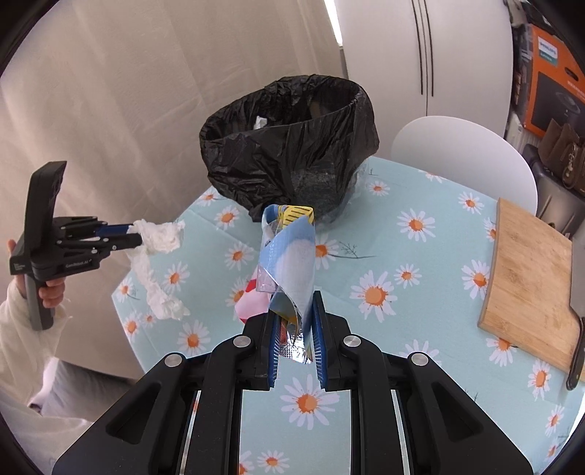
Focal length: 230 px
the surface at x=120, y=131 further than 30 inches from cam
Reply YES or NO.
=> NO
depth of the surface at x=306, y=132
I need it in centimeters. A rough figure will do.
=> I'd estimate 20 centimeters.
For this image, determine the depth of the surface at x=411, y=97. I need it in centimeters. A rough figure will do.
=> Approximately 96 centimeters.
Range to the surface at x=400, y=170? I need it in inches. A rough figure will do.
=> The camera is 15 inches from the surface at x=400, y=170.
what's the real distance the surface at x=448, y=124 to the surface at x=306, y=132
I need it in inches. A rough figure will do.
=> 17 inches
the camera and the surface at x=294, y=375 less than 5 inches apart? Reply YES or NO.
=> NO
